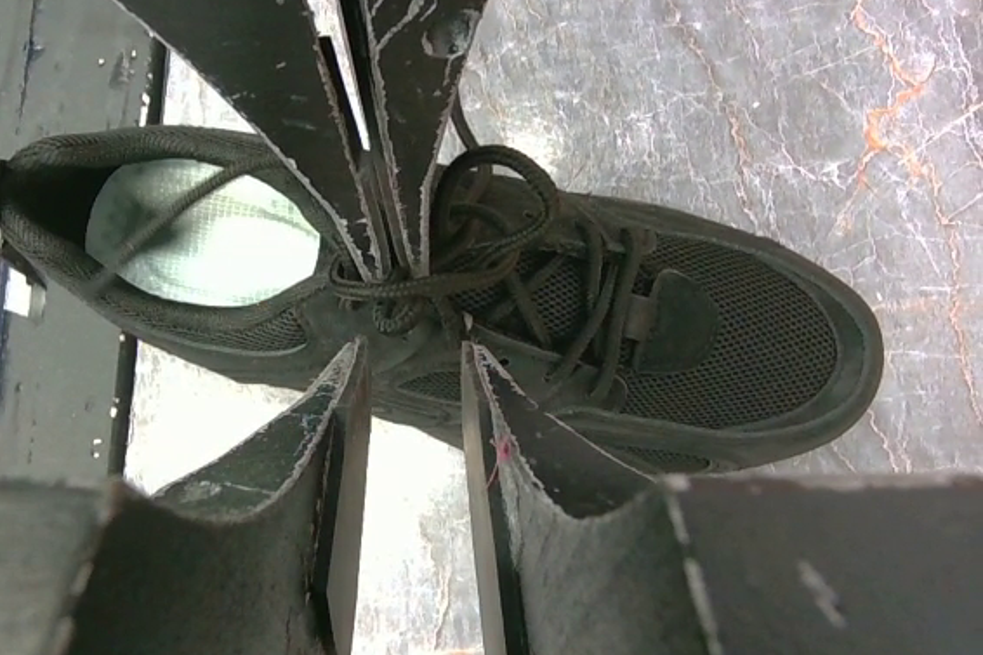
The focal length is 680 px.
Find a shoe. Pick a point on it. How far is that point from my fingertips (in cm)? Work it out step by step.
Where the fingertips would meet: pixel (415, 369), depth ≈ 14.9 cm
Shoe: pixel (699, 350), depth ≈ 19.4 cm
Ahead = object depth - fingertip depth = 19.4 - 14.9 = 4.5 cm
Right of the fingertips ≈ 8.0 cm
Down from the fingertips ≈ 0.1 cm
Straight-line distance = √(ahead² + right² + down²) = √(4.5² + 8.0² + 0.1²) = 9.2 cm
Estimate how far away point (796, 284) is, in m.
0.20
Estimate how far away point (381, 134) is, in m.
0.12
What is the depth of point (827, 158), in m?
0.26
